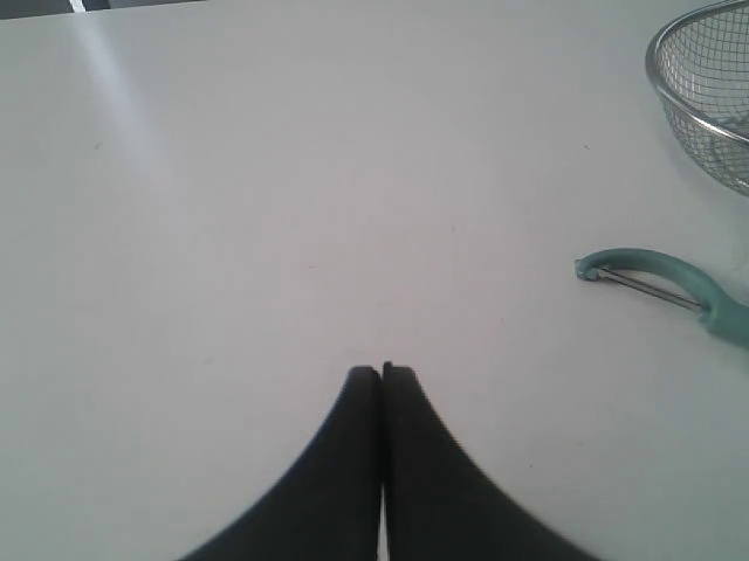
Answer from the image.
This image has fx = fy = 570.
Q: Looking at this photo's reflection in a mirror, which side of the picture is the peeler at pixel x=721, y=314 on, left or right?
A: left
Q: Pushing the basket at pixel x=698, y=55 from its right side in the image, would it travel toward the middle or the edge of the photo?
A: the middle
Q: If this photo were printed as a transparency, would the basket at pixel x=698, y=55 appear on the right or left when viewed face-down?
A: left
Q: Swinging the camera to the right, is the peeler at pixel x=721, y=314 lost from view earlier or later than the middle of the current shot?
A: later
